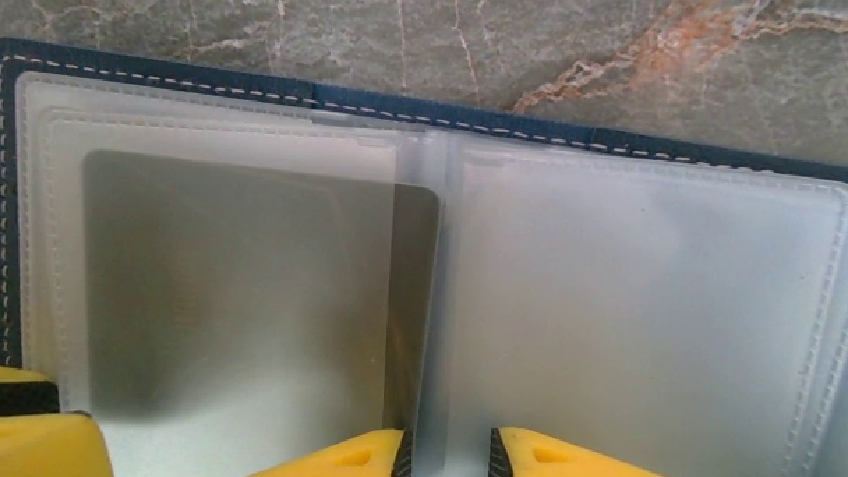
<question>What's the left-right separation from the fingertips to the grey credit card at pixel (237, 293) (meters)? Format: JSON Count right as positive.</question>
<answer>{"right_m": -0.036}</answer>
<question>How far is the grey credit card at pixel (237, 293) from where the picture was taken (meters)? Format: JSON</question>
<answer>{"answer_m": 0.089}</answer>
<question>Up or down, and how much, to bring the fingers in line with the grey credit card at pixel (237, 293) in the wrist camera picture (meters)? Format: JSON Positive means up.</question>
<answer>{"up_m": 0.026}</answer>
